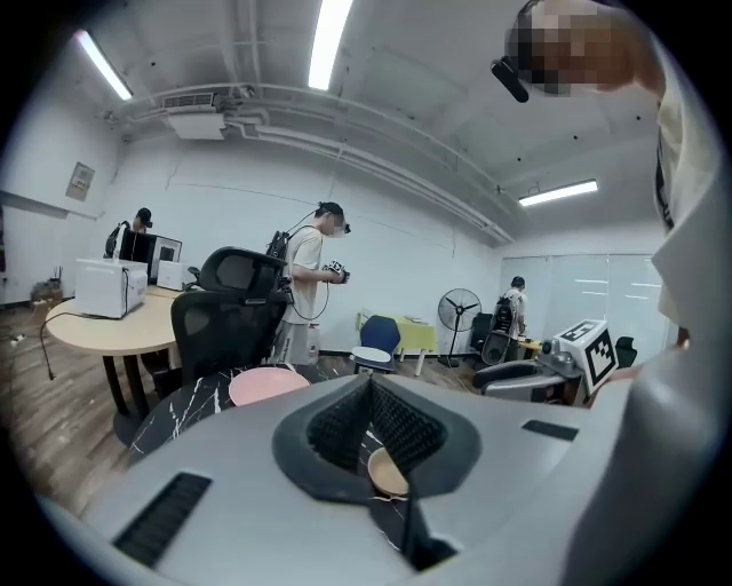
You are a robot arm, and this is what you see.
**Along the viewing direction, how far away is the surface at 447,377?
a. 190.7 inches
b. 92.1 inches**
b

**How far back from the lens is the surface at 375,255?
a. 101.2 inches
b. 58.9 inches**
a

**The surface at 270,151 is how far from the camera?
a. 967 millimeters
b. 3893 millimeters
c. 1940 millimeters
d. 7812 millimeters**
c

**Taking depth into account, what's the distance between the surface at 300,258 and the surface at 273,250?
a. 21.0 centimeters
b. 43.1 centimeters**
a

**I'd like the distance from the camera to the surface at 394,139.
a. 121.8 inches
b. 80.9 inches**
b

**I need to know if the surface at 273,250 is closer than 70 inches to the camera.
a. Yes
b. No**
a

